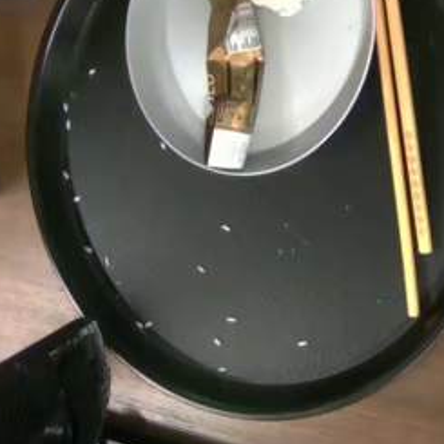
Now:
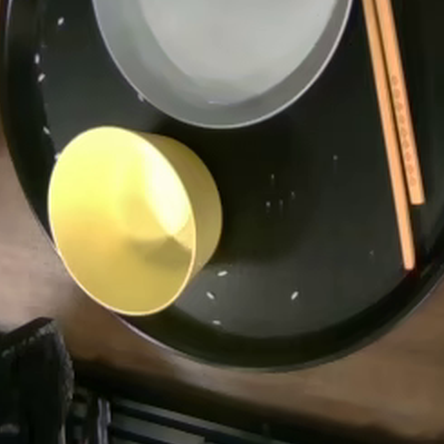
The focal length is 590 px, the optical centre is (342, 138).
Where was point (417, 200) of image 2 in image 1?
[424, 249]
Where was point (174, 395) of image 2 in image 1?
[167, 443]
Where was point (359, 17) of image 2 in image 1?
[376, 75]
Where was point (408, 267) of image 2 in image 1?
[413, 315]
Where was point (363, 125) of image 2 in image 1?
[374, 181]
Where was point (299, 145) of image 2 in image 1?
[312, 197]
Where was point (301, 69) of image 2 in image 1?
[319, 125]
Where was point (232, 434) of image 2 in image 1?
out of view
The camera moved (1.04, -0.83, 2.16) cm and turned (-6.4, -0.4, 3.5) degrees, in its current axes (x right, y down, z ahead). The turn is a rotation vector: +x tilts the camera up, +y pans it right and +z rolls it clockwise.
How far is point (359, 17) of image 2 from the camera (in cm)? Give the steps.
Match in image 1: (376, 75)
Lens distortion: small
Without the rotation = (376, 75) rotated by (6.4, 0.4, -3.5) degrees = (375, 5)
Disparity in x = 375 − 359 = 16 px
Pixels from centre = 375 − 342 = 33 px
Depth = (focal length × move right − pixels from centre × move ahead) / disparity = (590 × 1.04 − 33 × 2.16) / 16 = (613.6 − 71.28) / 16 = 542.32 / 16 = 33.9 cm
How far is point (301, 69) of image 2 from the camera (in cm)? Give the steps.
Match in image 1: (319, 125)
Lens distortion: small
Without the rotation = (319, 125) rotated by (6.4, 0.4, -3.5) degrees = (320, 60)
Disparity in x = 320 − 301 = 19 px
Pixels from centre = 320 − 342 = -22 px
Depth = (focal length × move right − pixels from centre × move ahead) / disparity = (590 × 1.04 − (-22) × 2.16) / 19 = (613.6 − (-47.52)) / 19 = 661.12 / 19 = 34.8 cm
